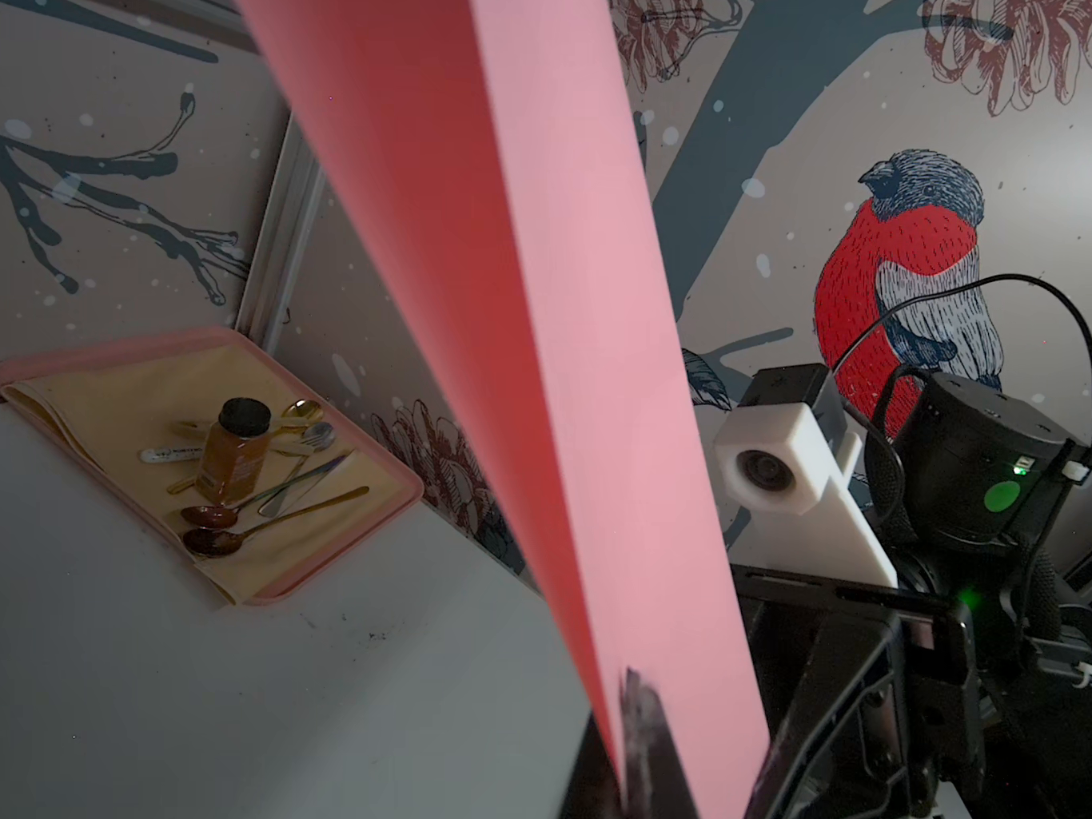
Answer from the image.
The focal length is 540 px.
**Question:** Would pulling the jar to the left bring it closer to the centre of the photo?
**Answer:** no

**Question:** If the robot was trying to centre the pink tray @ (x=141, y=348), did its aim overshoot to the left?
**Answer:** no

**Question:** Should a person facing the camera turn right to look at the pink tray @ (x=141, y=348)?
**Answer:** yes

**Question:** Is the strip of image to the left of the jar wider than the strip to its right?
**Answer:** no

